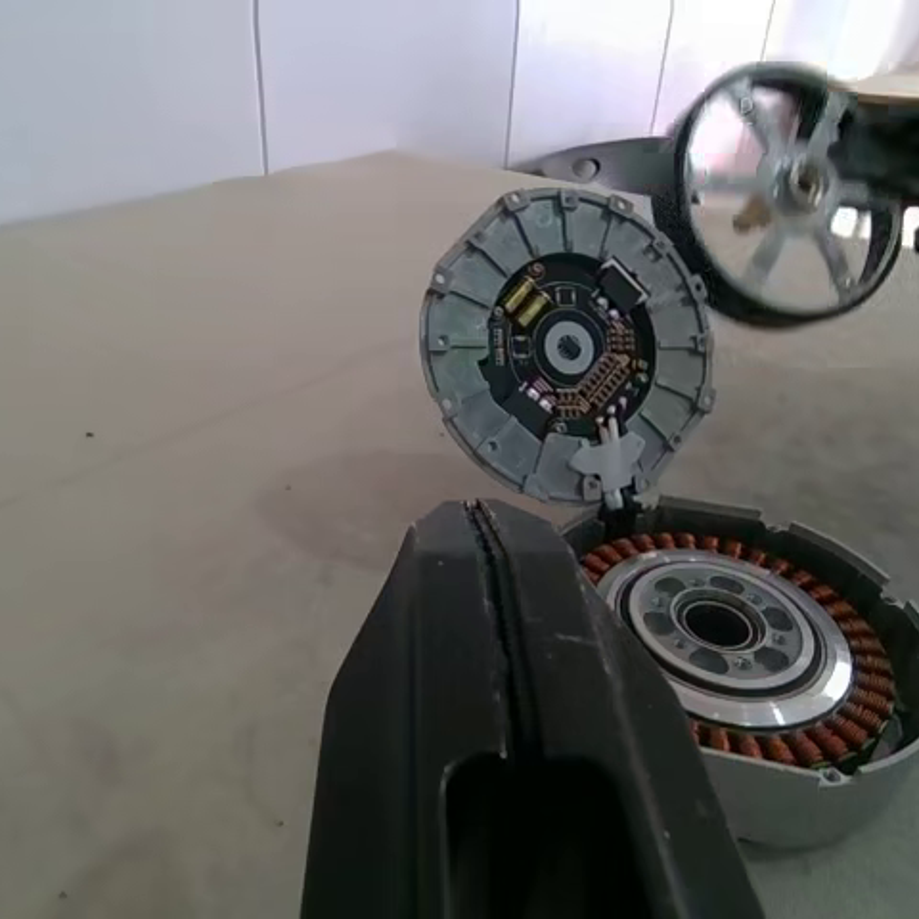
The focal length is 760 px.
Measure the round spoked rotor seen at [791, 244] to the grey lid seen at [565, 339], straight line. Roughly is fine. About 0.09 meters apart.
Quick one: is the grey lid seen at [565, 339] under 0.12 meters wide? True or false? True
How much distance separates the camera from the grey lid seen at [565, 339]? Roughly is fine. It's 0.21 meters away.
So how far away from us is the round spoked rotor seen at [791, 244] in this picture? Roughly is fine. Somewhere near 0.24 meters.
